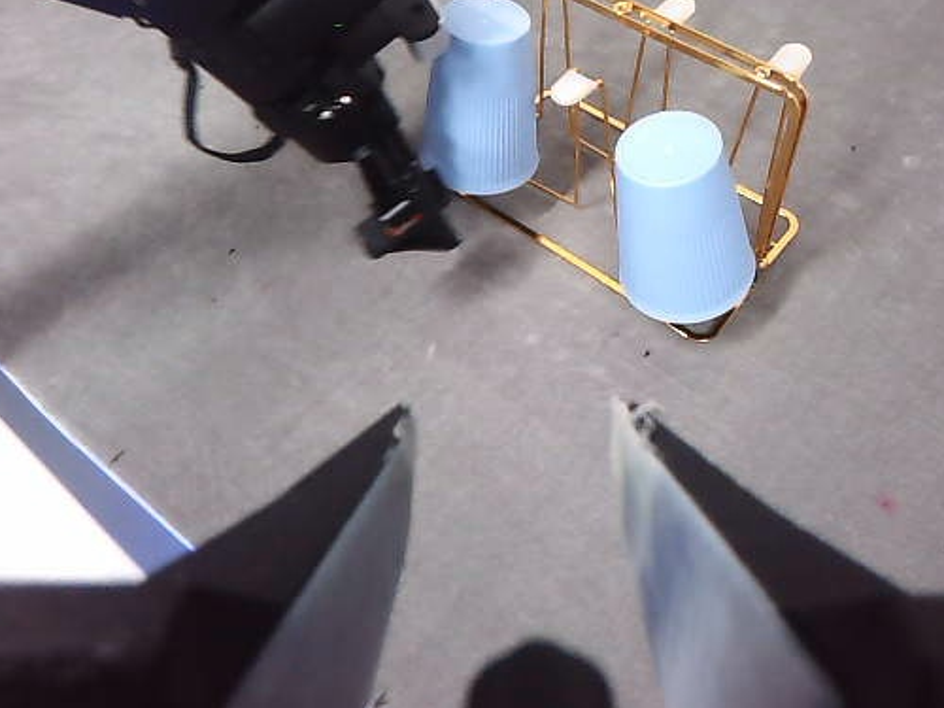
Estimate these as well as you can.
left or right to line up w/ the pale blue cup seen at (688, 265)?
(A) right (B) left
A
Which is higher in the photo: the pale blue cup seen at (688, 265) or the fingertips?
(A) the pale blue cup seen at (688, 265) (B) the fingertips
A
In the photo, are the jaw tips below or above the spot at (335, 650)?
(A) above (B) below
A
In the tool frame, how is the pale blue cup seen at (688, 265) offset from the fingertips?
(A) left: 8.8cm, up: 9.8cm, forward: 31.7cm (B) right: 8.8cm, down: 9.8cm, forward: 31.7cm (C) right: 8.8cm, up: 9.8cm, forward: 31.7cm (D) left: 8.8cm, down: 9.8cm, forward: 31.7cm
B
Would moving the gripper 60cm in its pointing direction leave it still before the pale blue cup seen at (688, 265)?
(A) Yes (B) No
B
